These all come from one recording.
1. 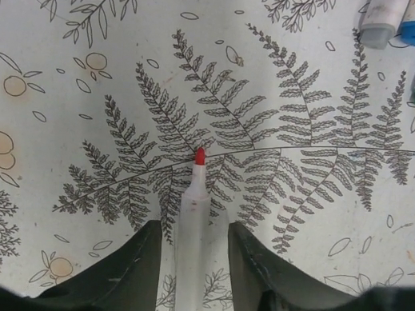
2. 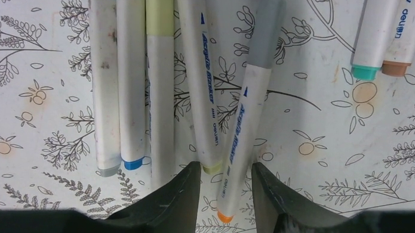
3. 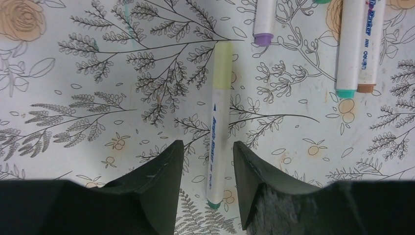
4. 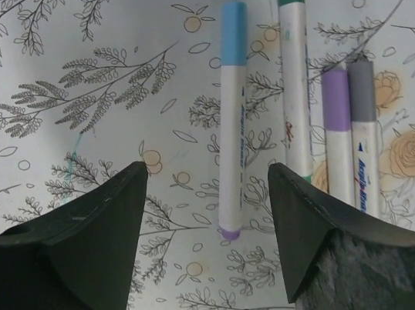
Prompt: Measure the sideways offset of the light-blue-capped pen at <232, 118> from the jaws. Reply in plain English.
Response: That's 1.3 centimetres to the right.

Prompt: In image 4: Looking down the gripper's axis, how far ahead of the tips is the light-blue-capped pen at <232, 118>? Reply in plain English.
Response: Close to 3.1 centimetres.

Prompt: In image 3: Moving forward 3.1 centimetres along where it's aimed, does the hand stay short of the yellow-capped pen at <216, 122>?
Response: nope

